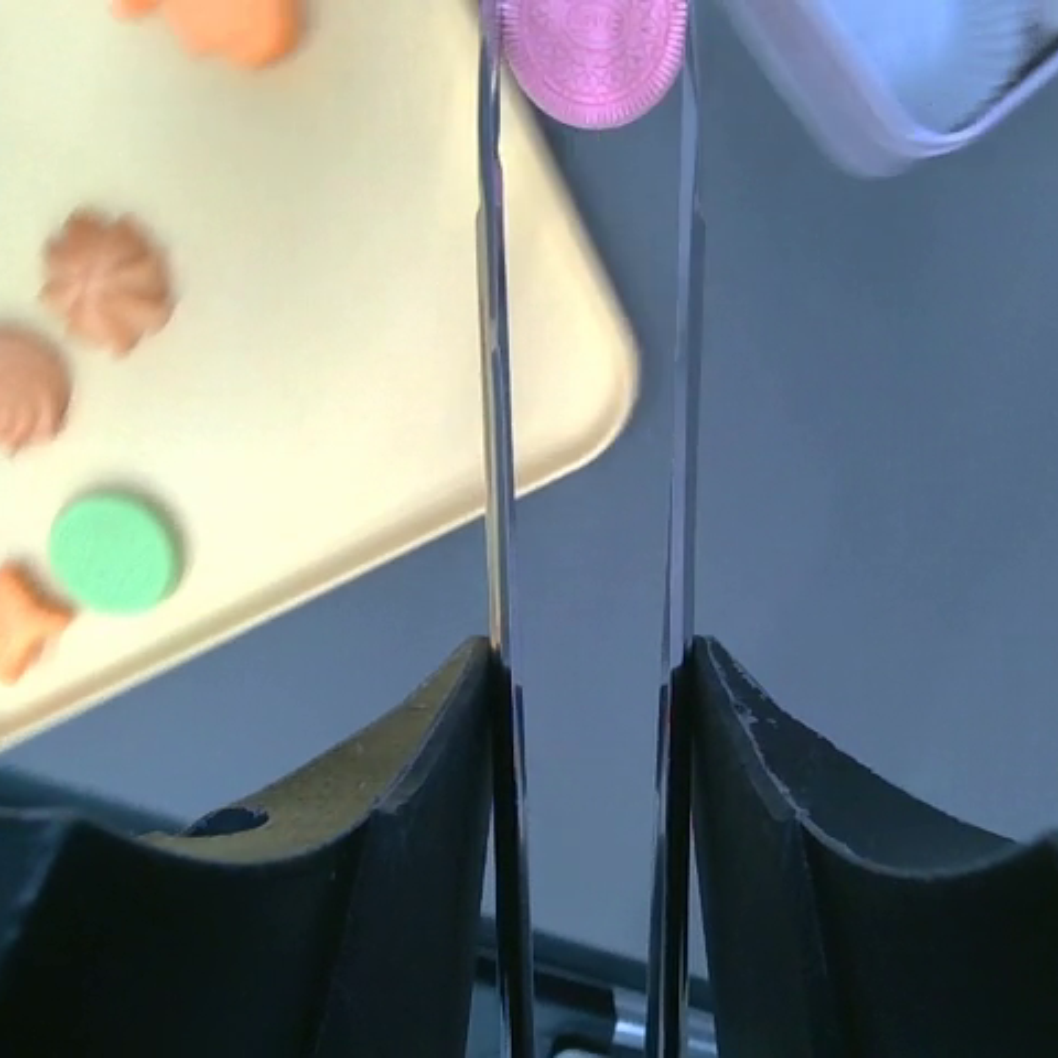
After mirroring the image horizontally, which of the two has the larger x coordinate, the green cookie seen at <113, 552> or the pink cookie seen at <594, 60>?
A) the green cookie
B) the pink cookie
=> A)
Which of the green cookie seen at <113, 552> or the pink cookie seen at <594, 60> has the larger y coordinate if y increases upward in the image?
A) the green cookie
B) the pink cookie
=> B)
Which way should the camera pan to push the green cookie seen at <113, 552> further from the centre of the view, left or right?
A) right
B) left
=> A)
